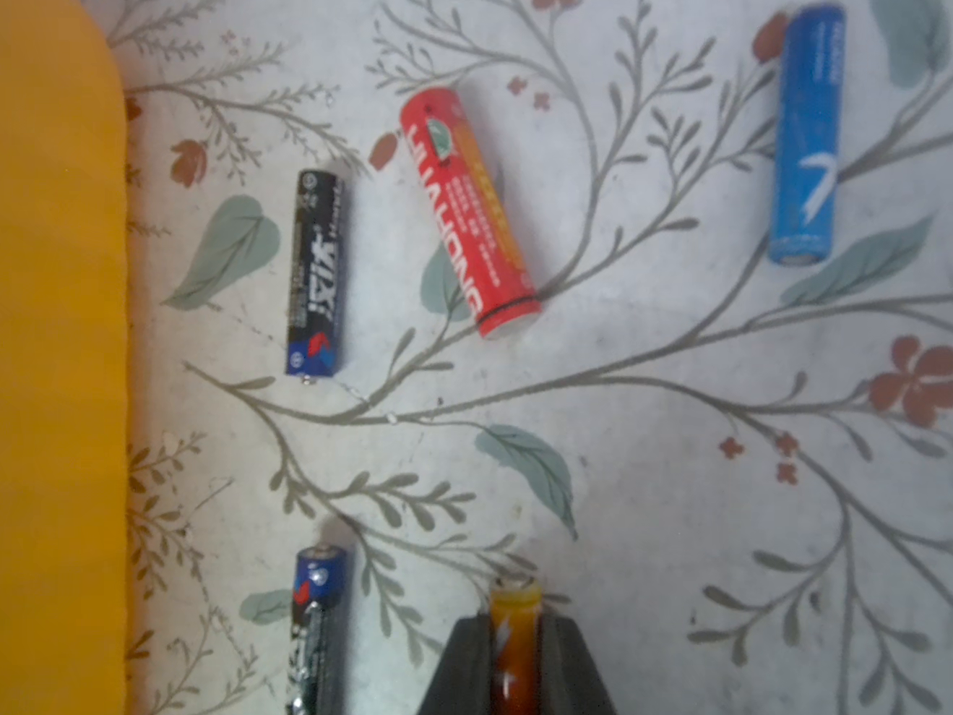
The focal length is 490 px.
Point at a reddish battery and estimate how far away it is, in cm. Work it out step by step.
Pixel: (484, 253)
Edge pixels: (437, 222), (498, 199)
Span in pixels = √((498 - 437)² + (222 - 199)²) = 65 px
Actual span ≈ 1.3 cm
Distance from the camera = focal length · actual span / span in pixels = 490 · 1.3 / 65 = 9.8 cm
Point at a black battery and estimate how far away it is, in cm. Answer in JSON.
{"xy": [315, 296], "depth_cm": 10.4}
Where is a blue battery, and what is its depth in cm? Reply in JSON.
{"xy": [811, 58], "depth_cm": 8.8}
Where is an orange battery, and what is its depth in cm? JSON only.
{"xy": [517, 596], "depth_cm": 9.5}
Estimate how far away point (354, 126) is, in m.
0.114
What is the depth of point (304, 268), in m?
0.104
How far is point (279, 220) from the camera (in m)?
0.116
